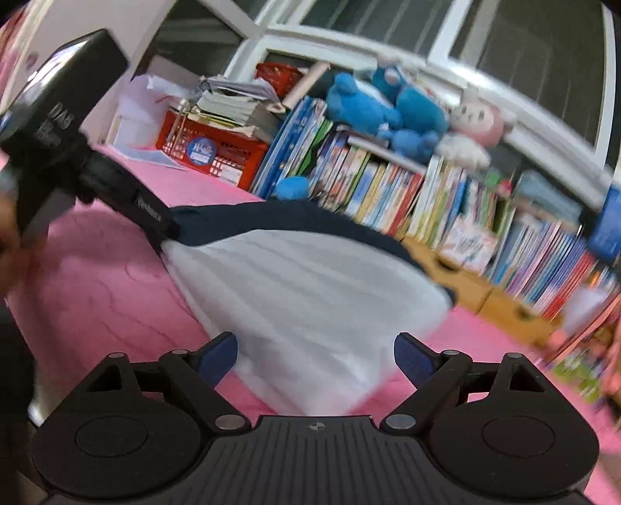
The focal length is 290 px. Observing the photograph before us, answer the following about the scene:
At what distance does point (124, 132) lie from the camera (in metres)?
0.594

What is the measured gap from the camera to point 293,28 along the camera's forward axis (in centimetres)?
76.5

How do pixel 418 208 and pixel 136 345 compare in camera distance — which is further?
pixel 418 208

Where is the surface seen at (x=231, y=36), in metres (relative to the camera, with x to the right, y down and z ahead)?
(-0.289, -0.791, 0.730)

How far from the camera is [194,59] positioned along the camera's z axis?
671 mm

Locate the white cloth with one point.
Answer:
[310, 280]

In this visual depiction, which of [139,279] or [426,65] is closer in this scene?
[139,279]

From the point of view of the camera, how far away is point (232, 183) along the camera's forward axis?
670mm

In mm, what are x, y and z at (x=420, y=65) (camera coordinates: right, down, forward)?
(308, -597, 666)

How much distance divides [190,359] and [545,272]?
0.770m

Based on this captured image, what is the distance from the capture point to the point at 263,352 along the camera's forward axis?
0.478ft

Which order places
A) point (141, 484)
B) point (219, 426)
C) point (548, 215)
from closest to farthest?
point (141, 484)
point (219, 426)
point (548, 215)

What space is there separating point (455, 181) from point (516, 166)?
27.0 centimetres

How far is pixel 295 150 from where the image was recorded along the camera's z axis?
64.4cm

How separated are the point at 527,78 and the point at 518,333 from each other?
846 mm

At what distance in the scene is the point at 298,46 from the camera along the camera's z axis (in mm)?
785

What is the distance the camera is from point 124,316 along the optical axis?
0.140 metres

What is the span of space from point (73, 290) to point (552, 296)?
85.9 centimetres
